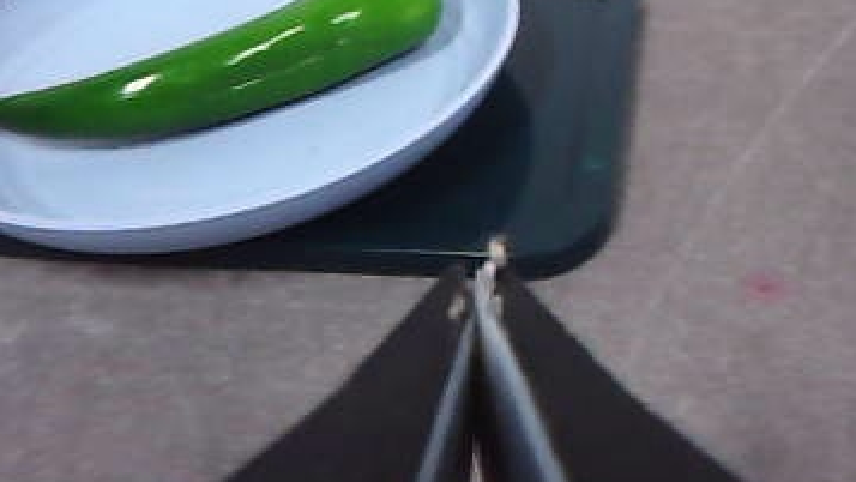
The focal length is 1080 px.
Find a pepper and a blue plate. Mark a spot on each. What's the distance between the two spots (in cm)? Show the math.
Pepper: pixel (228, 56), depth ≈ 34.5 cm
Blue plate: pixel (99, 195), depth ≈ 33.3 cm
Difference across the image ≈ 5.7 cm
Depth difference = 34.5 − 33.3 = 1.2 cm
Straight-line distance = √(difference across the image² + depth difference²) = √(5.7² + 1.2²) = 5.8 cm
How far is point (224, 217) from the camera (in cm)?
28.8
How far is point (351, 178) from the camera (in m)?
0.292
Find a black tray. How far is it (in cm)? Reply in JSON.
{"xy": [567, 135], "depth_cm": 33.9}
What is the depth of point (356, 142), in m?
0.342
